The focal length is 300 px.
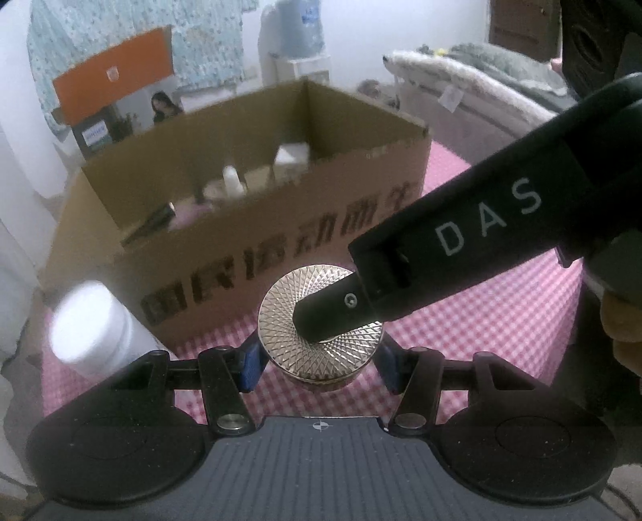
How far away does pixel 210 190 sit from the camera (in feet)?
1.12

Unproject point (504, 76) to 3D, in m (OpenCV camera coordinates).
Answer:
(0.446, -0.460, 0.530)

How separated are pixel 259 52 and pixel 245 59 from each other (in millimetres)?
93

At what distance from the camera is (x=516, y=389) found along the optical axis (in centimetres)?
7.0

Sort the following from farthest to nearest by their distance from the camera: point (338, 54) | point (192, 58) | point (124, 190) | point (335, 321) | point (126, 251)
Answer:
point (338, 54) → point (192, 58) → point (124, 190) → point (126, 251) → point (335, 321)

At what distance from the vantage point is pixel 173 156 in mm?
313

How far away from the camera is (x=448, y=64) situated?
520mm

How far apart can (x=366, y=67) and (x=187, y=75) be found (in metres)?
1.22

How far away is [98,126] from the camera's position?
76.3 centimetres

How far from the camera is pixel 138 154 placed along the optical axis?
0.29m

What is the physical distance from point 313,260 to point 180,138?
8.83 inches

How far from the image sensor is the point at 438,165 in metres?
0.36

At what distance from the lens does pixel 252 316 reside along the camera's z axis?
0.24 meters

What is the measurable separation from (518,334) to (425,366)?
0.17m

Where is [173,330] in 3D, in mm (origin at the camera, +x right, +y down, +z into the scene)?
(-113, 51, 206)

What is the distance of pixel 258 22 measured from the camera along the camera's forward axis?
1304 millimetres

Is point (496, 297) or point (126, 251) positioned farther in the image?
point (496, 297)

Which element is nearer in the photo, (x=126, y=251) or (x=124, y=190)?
(x=126, y=251)

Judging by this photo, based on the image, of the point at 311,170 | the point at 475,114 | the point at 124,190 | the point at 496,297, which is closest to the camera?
the point at 311,170

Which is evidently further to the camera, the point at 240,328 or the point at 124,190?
the point at 124,190

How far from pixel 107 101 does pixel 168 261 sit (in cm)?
103.6

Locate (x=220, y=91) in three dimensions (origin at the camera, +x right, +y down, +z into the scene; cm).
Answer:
(-60.1, -102.1, 149.8)

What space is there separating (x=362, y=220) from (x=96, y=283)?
7.67 inches
